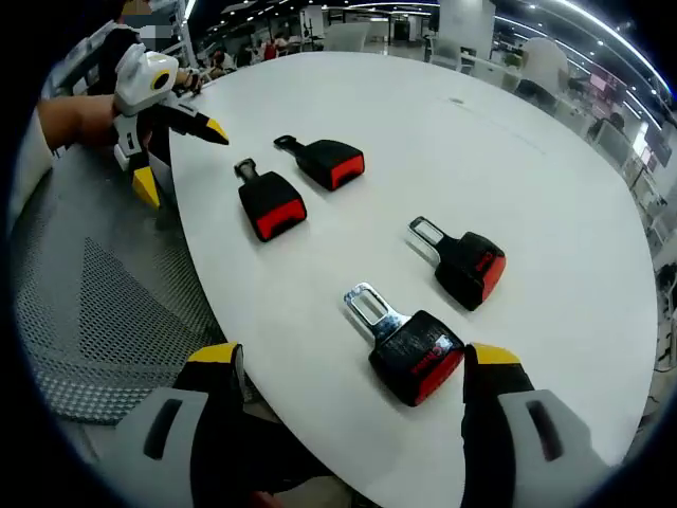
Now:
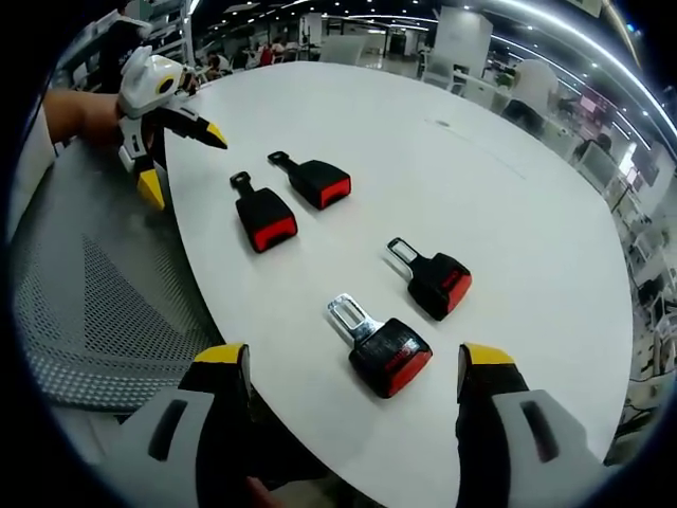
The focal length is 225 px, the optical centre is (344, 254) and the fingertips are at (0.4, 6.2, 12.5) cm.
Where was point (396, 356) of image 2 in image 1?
[425, 356]
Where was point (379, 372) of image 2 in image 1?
[404, 375]
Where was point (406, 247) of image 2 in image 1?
[431, 226]
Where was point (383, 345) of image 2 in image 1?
[409, 344]
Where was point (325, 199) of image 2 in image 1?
[336, 179]
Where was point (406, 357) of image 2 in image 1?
[437, 357]
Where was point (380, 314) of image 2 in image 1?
[405, 306]
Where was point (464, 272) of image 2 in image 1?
[498, 253]
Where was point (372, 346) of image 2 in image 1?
[396, 345]
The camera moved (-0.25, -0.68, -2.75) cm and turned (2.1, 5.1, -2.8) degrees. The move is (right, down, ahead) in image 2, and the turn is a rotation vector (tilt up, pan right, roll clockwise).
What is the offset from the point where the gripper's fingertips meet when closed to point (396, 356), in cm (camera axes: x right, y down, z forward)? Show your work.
In image 1: (425, 356)
Lens distortion: large, but it mostly cancels out here
Corrected for the turn = (425, 356) rotated by (-2.1, -5.1, 2.8) degrees = (399, 367)
Disparity in y = 367 - 356 = 11 px
Pixels from centre = 367 - 254 = 113 px
Depth = (focal length * move down - pixels from centre * move ahead) / disparity = (225 * (-0.68) - 113 * (-2.75)) / 11 = (-153 - (-310.75)) / 11 = 157.75 / 11 = 14.3 cm
Right of the camera ~ 3.7 cm
Down from the camera ~ 7.2 cm
From the fingertips = (right, down, depth) - fingertips = (3.7, 7.2, 14.3) - (0.4, 6.2, 12.5) = (3.3, 1.0, 1.8) cm
Would the fingertips close on that exact spot? no
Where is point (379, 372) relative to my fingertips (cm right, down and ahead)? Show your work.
In image 1: (404, 375)
Lens distortion: large, but it mostly cancels out here
Corrected for the turn = (404, 375) rotated by (-2.1, -5.1, 2.8) degrees = (378, 386)
Disparity in y = 386 - 372 = 14 px
Pixels from centre = 386 - 254 = 132 px
Depth = (focal length * move down - pixels from centre * move ahead) / disparity = (225 * (-0.68) - 132 * (-2.75)) / 14 = (-153 - (-363)) / 14 = 210 / 14 = 15.0 cm
Right of the camera ~ 2.6 cm
Down from the camera ~ 8.8 cm
From the fingertips = (right, down, depth) - fingertips = (2.6, 8.8, 15.0) - (0.4, 6.2, 12.5) = (2.2, 2.6, 2.5) cm
Would the fingertips close on that exact spot? no
